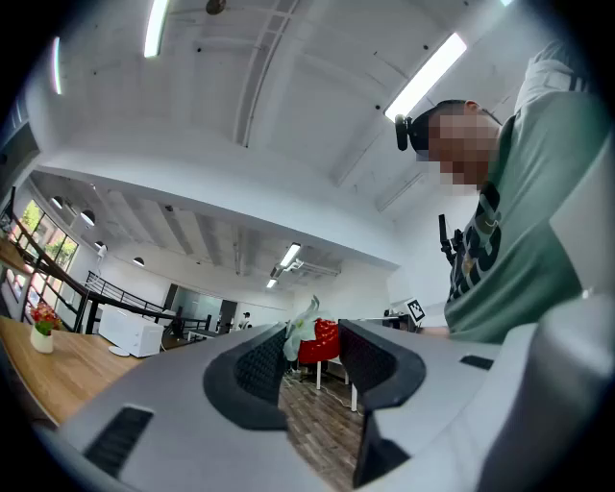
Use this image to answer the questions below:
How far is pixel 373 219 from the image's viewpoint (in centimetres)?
219.5

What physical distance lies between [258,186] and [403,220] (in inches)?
92.65

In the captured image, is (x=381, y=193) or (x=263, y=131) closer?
(x=263, y=131)

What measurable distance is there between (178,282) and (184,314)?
143.5 centimetres

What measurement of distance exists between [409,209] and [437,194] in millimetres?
532

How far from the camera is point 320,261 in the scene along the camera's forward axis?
14.065 ft

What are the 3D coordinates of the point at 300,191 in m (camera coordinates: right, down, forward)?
(-0.123, -0.735, 1.785)

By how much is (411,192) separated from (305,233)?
1922mm

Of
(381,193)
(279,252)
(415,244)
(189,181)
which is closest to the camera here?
(189,181)

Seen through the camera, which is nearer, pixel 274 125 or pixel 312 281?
pixel 274 125

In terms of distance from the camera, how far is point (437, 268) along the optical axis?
1.541 m

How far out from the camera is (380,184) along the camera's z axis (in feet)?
7.099

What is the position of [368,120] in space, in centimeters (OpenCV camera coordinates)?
(76.7, -168.6, 145.7)

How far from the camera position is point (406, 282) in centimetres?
183.8

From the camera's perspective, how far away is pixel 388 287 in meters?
2.109

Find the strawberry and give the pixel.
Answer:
(324, 339)

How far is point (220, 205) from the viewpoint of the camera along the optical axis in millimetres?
1243

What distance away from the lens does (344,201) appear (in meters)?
2.080
